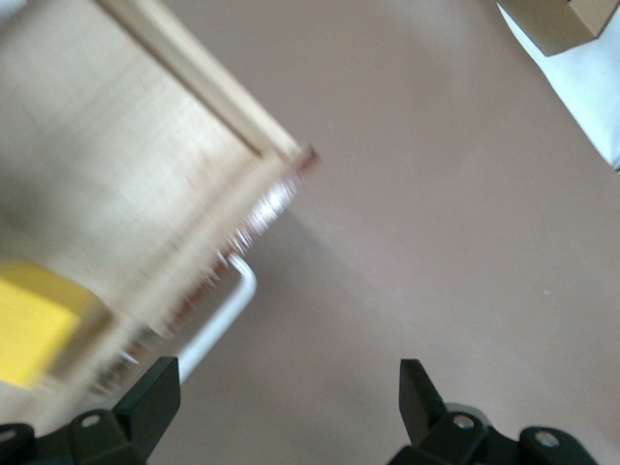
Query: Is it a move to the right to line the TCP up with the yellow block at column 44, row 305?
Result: no
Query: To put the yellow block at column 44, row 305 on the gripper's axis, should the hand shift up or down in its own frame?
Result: up
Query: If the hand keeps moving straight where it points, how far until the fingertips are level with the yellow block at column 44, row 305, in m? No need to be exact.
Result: about 0.04 m
